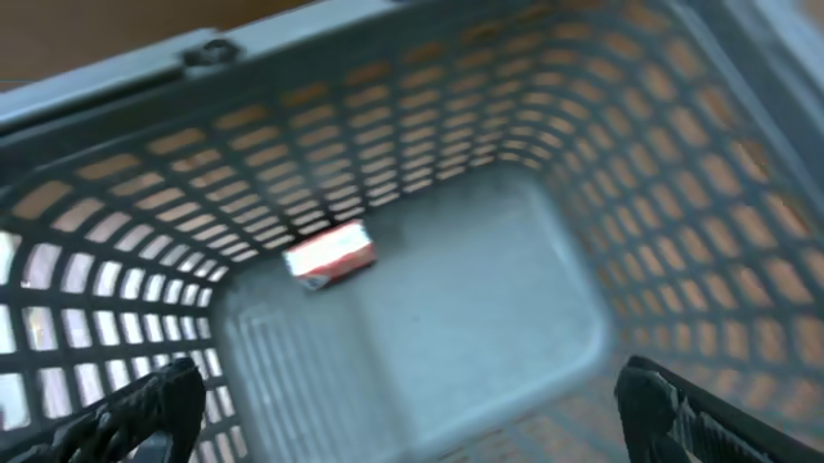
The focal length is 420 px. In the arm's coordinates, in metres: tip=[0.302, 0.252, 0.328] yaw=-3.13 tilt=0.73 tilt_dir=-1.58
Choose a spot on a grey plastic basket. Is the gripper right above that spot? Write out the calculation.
Grey plastic basket: pixel (596, 126)
Where the gripper would land: (402, 356)
Offset right in the picture ≈ 0.145 m
Offset up in the picture ≈ 0.173 m
Picture right, in the arm's axes = (cos(yaw), sin(yaw)) = (cos(-3.13), sin(-3.13)) = (-1.000, -0.012)
Picture up, in the arm's axes = (-sin(yaw), cos(yaw)) = (0.012, -1.000)
Move = offset right · picture right + offset up · picture up = 0.145 · (-1.000, -0.012) + 0.173 · (0.012, -1.000) = (-0.143, -0.175) m
New position = tip + move = (0.302, 0.252) + (-0.143, -0.175) = (0.159, 0.077) m
Length of the move = √((-0.143)² + (-0.175)²) = 0.226 m
Lined up (within 0.02 m)? 0.226 ≥ 0.02, so no
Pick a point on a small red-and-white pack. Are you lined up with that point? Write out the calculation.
Small red-and-white pack: pixel (339, 251)
Where the gripper would land: (402, 356)
Offset right in the picture ≈ -0.058 m
Offset up in the picture ≈ 0.091 m
Picture right, in the arm's axes = (cos(yaw), sin(yaw)) = (cos(-3.13), sin(-3.13)) = (-1.000, -0.012)
Picture up, in the arm's axes = (-sin(yaw), cos(yaw)) = (0.012, -1.000)
Move = offset right · picture right + offset up · picture up = -0.058 · (-1.000, -0.012) + 0.091 · (0.012, -1.000) = (0.059, -0.090) m
New position = tip + move = (0.302, 0.252) + (0.059, -0.090) = (0.361, 0.162) m
Length of the move = √(0.059² + (-0.090)²) = 0.108 m
Lined up (within 0.02 m)? 0.108 ≥ 0.02, so no
